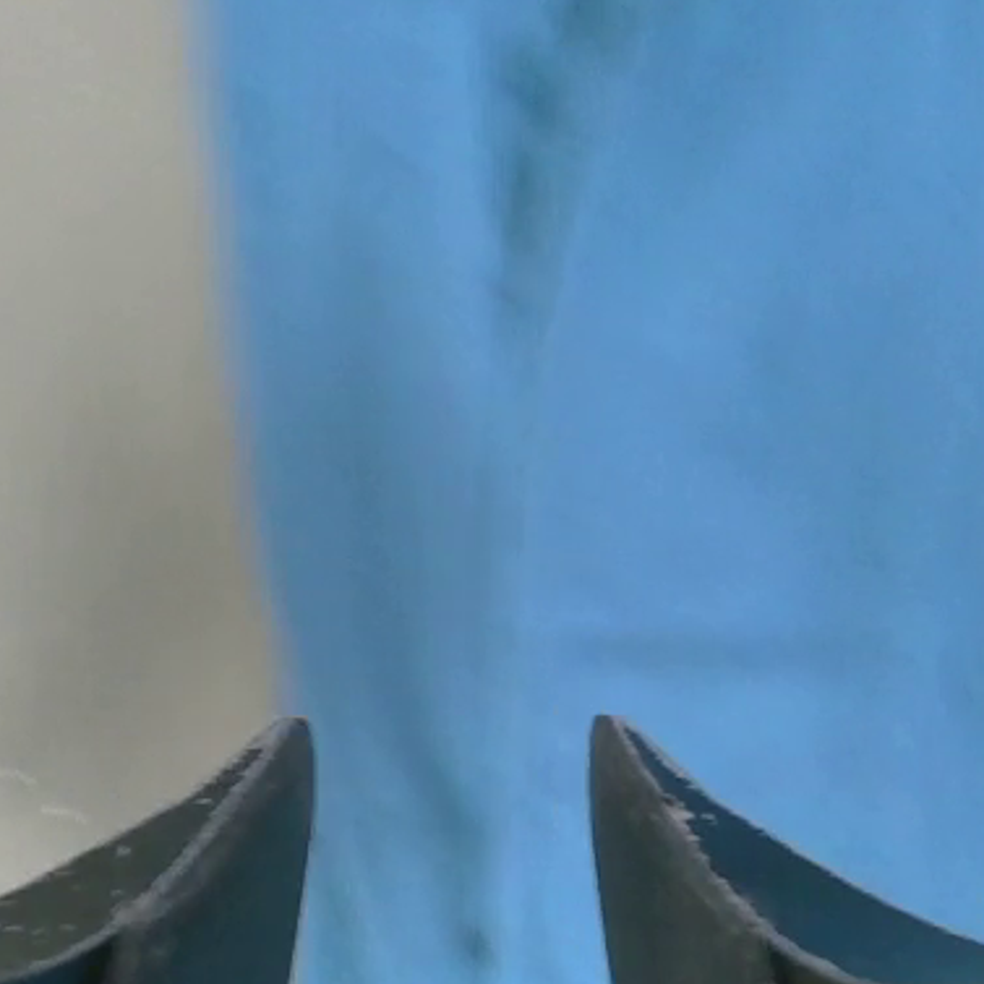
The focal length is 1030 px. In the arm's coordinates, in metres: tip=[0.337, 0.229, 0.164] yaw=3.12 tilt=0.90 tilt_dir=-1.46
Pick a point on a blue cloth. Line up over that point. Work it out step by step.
Blue cloth: at (627, 296)
Going straight down, the gripper lands at: (538, 676)
Gap right in the image: about 0.025 m
Gap up in the image: about 0.106 m
Image right, in the arm's axes = (cos(yaw), sin(yaw)) = (cos(3.12), sin(3.12)) = (-1.000, 0.022)
Image up, in the arm's axes = (-sin(yaw), cos(yaw)) = (-0.022, -1.000)
Move = gap right * image right + gap up * image up = 0.025 * (-1.000, 0.022) + 0.106 * (-0.022, -1.000) = (-0.027, -0.105) m
Goal = tip + move = (0.337, 0.229) + (-0.027, -0.105) = (0.310, 0.124) m
Distance to move = sqrt((-0.027)^2 + (-0.105)^2) = 0.108 m
Lined up already (within 0.02 m)? 0.108 >= 0.02, so no
